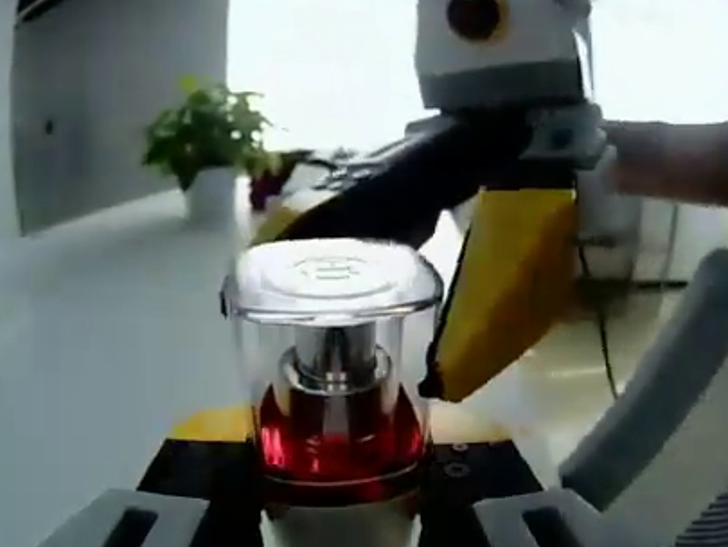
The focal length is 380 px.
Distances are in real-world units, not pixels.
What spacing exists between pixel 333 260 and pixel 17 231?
308.7cm

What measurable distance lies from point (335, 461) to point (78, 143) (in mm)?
3054

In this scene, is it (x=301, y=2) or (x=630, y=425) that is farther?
(x=301, y=2)

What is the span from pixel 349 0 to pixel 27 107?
265.5 centimetres

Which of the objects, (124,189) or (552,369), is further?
(124,189)

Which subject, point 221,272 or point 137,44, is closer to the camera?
point 221,272

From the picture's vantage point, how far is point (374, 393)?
2.85 inches

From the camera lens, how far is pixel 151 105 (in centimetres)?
205.4

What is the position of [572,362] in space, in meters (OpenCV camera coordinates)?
(0.999, 0.434, 1.595)

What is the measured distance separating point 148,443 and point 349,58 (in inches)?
87.66

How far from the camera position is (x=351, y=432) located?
0.239 ft

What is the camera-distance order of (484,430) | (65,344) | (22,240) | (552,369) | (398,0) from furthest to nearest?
(398,0) > (552,369) > (22,240) > (65,344) > (484,430)

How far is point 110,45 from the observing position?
1.873m

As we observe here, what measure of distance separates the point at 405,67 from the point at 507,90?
2.153 meters

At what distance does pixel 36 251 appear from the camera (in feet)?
2.091

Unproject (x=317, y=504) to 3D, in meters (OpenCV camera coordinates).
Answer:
(-0.009, 0.053, 0.076)

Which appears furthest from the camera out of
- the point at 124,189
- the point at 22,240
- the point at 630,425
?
the point at 124,189

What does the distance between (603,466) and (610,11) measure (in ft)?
8.906

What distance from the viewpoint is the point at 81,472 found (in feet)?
0.576

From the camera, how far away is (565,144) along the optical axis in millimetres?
105

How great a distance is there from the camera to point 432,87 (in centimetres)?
15.4

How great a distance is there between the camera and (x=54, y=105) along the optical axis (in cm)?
197.2

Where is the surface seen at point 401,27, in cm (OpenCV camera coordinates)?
(25.3, -141.5, 188.7)
